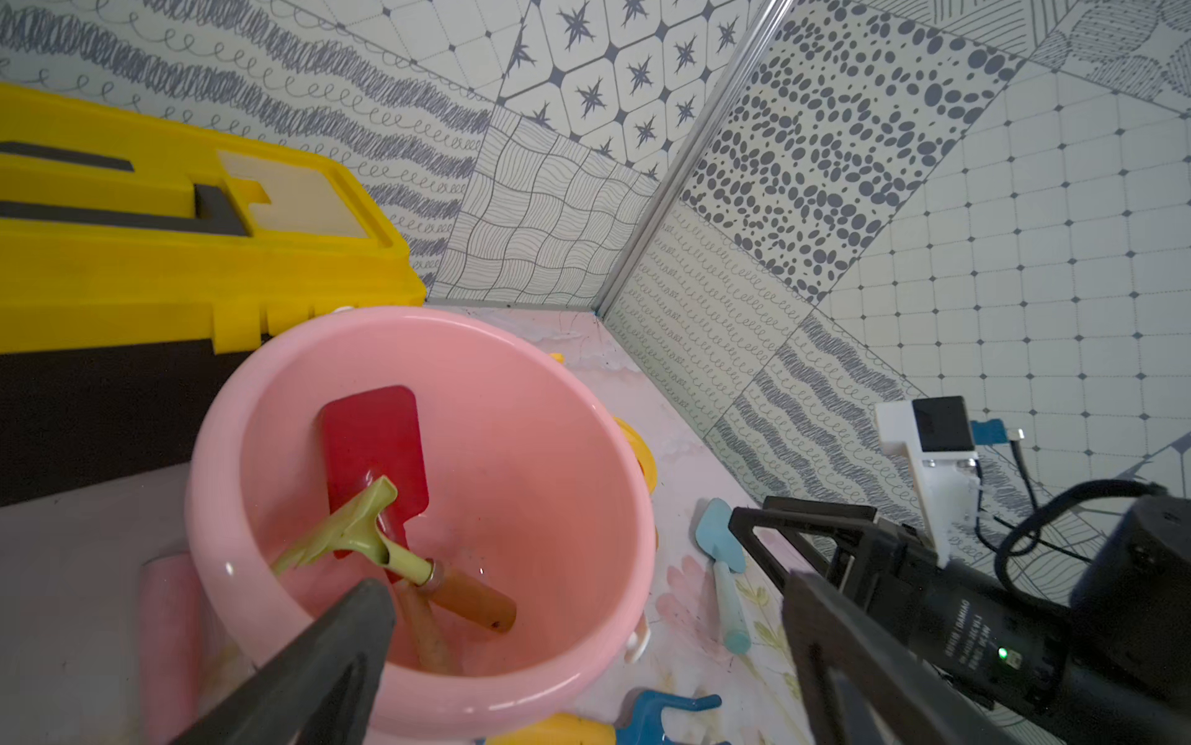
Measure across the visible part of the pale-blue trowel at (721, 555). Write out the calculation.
True size ≈ 17.7 cm
Opposite edges: (708, 503), (747, 651)
Apparent size = √((747 − 708)² + (651 − 503)²) = 153 px
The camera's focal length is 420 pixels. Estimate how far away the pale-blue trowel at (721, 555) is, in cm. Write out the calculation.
Distance from the camera = focal length × true size / apparent size = 420 × 17.7 / 153 = 48.6 cm
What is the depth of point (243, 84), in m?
0.369
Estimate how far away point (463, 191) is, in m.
0.563
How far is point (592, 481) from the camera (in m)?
0.283
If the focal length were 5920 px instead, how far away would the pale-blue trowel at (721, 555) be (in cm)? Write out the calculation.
Distance from the camera = focal length × true size / apparent size = 5920 × 17.7 / 153 = 684.9 cm
